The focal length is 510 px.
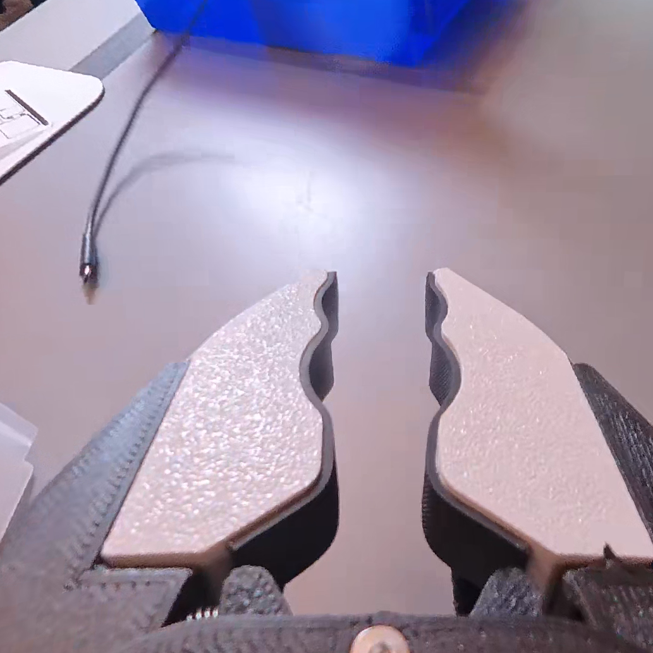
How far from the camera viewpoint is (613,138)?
10.11 inches

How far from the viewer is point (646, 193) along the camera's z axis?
0.761ft

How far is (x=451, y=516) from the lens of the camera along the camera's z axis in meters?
0.069

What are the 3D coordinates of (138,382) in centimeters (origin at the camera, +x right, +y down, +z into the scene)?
(-8.5, 2.5, 25.1)

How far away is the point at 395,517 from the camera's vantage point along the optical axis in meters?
0.185

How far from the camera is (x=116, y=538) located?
0.069m

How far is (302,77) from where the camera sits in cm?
36.5

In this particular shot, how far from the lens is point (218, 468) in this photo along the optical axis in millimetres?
77

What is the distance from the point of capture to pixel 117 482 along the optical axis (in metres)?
0.076

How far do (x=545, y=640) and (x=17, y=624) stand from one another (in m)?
0.057

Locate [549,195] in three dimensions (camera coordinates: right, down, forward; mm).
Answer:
(116, -68, 247)

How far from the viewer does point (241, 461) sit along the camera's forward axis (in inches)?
3.05

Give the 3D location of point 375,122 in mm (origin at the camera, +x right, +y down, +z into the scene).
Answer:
(34, -130, 317)
